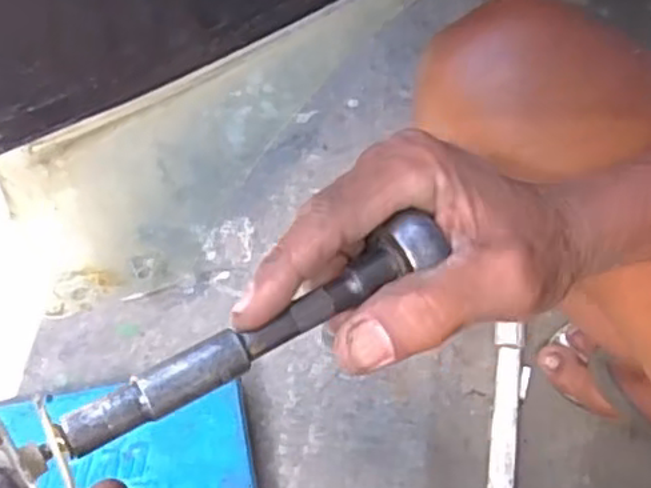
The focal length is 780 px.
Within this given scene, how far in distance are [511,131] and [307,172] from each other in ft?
1.301

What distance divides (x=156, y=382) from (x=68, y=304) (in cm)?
35.1

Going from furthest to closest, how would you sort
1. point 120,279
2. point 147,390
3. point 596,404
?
point 596,404 > point 120,279 > point 147,390

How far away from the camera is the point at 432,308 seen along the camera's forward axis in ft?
0.852

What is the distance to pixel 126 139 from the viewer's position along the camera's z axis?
0.510 m

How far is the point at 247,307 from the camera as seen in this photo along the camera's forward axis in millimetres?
261

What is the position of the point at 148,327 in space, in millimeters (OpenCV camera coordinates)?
(-159, 75, 699)

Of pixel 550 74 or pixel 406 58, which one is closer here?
pixel 550 74

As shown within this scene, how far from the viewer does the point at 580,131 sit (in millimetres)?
384

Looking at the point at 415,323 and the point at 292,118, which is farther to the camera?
the point at 292,118

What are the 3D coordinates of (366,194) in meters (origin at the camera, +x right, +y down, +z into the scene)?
(0.014, -0.017, 0.273)

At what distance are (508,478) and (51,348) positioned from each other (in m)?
0.411

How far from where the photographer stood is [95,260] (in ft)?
1.850

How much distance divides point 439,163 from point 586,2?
0.680 m

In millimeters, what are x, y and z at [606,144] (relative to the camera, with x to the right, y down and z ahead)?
(136, -48, 384)

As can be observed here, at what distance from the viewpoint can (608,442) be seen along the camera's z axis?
26.40 inches

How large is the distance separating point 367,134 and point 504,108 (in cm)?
42.8

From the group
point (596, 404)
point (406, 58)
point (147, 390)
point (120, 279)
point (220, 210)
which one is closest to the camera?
point (147, 390)

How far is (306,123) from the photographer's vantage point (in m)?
0.801

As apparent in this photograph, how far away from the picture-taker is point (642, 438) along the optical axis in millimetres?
666

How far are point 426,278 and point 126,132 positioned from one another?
0.304 m

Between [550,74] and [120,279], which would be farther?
[120,279]

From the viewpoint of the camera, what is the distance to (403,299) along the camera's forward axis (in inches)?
10.36
